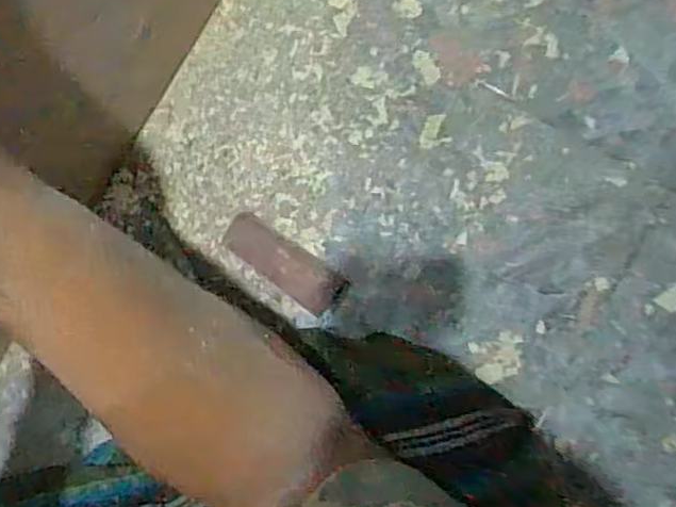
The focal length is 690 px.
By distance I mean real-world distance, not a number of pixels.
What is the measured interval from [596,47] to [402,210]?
20.5 centimetres

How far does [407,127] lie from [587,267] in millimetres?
183

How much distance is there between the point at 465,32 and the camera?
1.937ft

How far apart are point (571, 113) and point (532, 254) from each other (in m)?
0.12

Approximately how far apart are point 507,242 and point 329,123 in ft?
0.58

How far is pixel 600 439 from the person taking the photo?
1.840 feet

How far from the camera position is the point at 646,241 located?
59.1cm

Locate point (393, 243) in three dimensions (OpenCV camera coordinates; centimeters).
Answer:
(4.5, -0.8, 57.3)

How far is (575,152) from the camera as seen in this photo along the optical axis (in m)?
0.58

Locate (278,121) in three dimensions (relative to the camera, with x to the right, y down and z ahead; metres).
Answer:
(-0.051, -0.112, 0.585)

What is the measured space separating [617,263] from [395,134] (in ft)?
0.67

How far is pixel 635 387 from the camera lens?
1.857ft

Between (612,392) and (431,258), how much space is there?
0.17 metres

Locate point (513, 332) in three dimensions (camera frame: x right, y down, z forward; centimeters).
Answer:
(14.0, 6.4, 56.6)

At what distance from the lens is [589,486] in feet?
1.84

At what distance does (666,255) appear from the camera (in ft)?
1.96

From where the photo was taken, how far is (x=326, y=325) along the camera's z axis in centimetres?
55.7

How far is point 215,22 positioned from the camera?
0.59 meters
